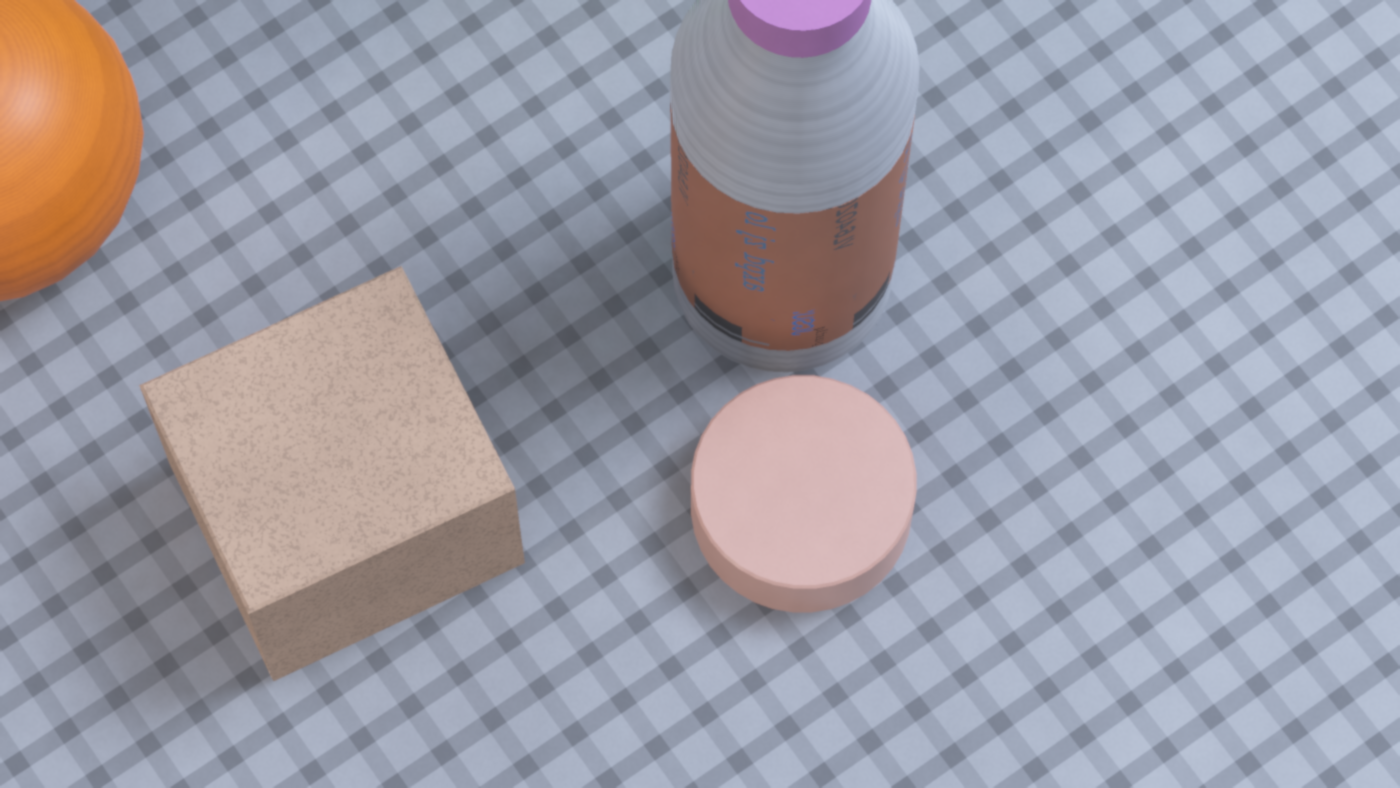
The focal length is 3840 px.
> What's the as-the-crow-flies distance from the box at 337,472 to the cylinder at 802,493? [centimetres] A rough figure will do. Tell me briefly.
Measured in 3D, the distance from the box at 337,472 to the cylinder at 802,493 is 11 cm.
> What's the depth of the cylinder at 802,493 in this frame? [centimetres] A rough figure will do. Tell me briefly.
Relative to the camera, the cylinder at 802,493 sits at a depth of 89 cm.
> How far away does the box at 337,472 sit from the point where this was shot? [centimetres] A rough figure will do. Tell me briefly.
The box at 337,472 sits 86 cm from the camera.
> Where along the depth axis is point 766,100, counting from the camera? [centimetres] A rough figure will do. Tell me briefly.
In this image, the depth of point 766,100 is roughly 80 cm.
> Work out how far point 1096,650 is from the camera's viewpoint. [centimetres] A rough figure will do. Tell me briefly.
The camera sees point 1096,650 at a depth of 90 cm.
